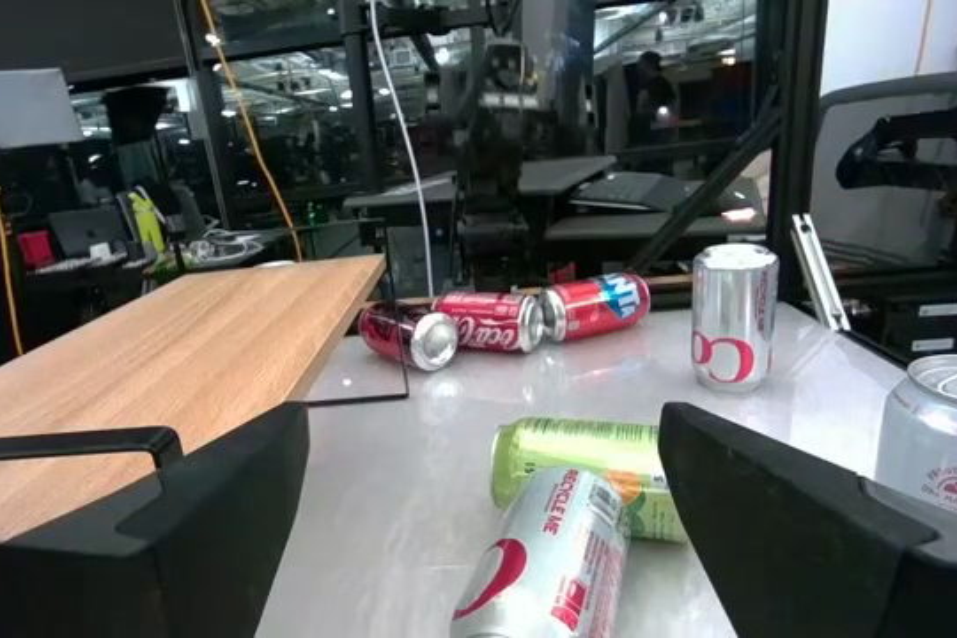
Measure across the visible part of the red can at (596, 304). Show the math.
True size ≈ 6.4 cm
Edges: (591, 279), (602, 333)
Size in pixels = sqrt((602 - 591)^2 + (333 - 279)^2) = 55 px
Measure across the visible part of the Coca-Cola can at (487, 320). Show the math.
True size ≈ 6.4 cm
Edges: (486, 350), (489, 293)
Size in pixels = sqrt((489 - 486)^2 + (350 - 293)^2) = 57 px
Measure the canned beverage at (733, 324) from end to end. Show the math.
True size ≈ 12.9 cm
Edges: (732, 391), (736, 243)
Size in pixels = sqrt((736 - 732)^2 + (391 - 243)^2) = 148 px
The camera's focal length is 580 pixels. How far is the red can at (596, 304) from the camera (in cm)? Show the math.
Distance = focal length * true size / size in pixels = 580 * 6.4 / 55 = 67.5 cm
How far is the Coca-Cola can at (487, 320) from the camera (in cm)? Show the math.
Distance = focal length * true size / size in pixels = 580 * 6.4 / 57 = 65.1 cm
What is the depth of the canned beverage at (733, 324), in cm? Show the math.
Distance = focal length * true size / size in pixels = 580 * 12.9 / 148 = 50.6 cm
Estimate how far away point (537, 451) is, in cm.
34.7
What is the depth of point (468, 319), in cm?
65.5
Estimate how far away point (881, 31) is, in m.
1.321
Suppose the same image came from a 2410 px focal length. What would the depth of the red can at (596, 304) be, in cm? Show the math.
Distance = focal length * true size / size in pixels = 2410 * 6.4 / 55 = 280.4 cm
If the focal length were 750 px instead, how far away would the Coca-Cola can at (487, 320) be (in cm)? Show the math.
Distance = focal length * true size / size in pixels = 750 * 6.4 / 57 = 84.2 cm
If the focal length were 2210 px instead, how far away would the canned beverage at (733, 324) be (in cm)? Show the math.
Distance = focal length * true size / size in pixels = 2210 * 12.9 / 148 = 192.6 cm
